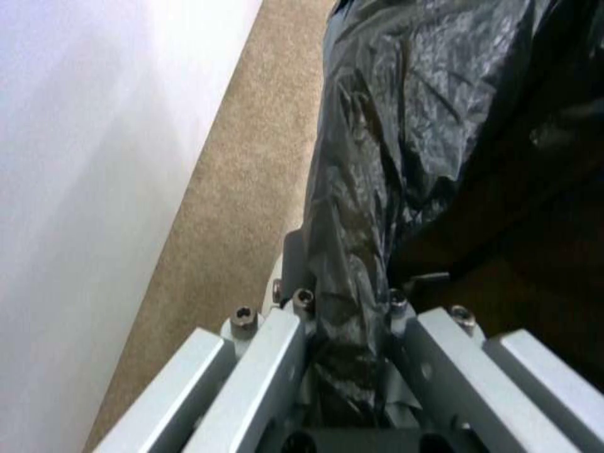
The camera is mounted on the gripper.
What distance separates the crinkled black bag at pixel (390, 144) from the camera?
0.103 m
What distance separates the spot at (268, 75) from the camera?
0.559 m
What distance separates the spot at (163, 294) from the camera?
0.362 m
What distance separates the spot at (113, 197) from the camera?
0.238 m
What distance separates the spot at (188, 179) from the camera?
0.401 m
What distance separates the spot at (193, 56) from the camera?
0.335 m
